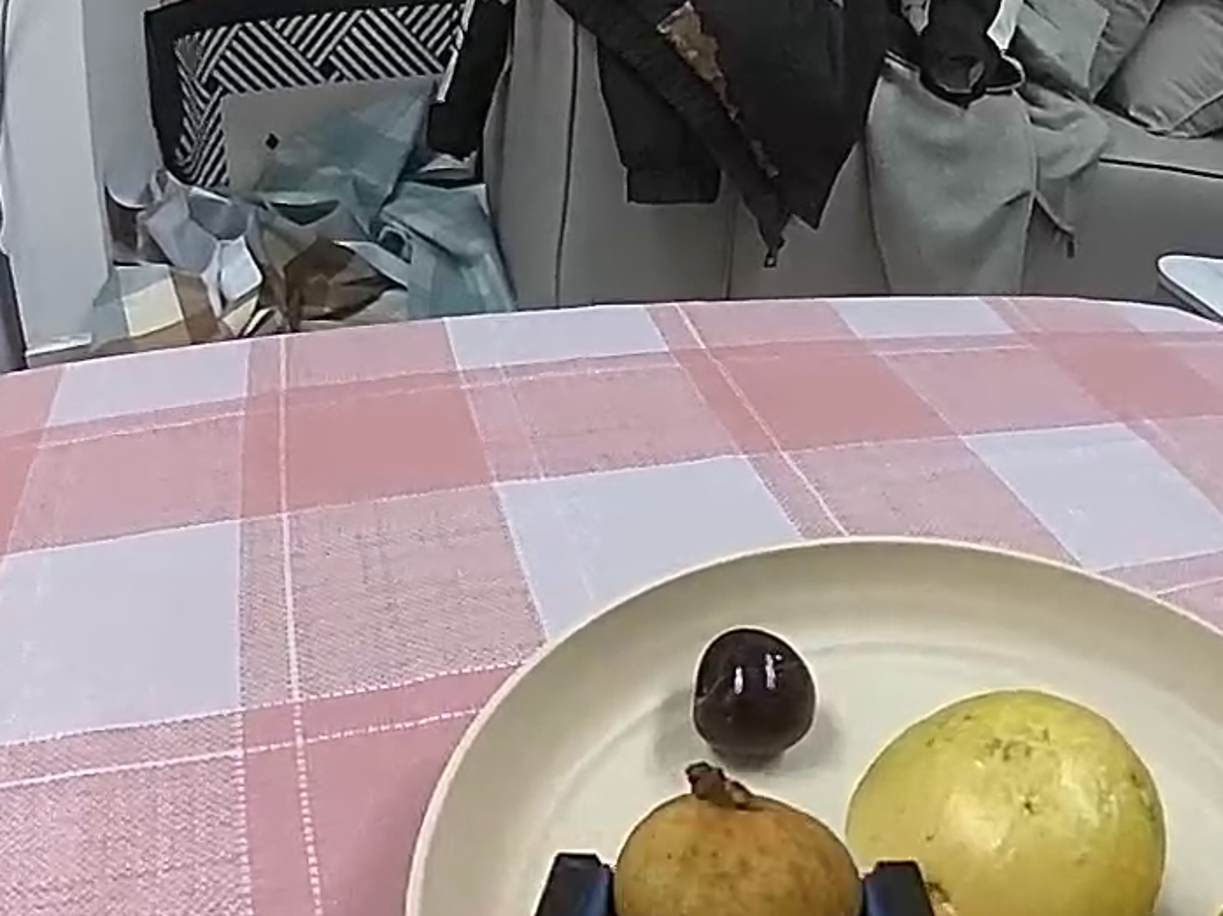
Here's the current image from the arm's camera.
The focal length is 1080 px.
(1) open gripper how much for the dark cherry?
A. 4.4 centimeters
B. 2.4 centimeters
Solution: B
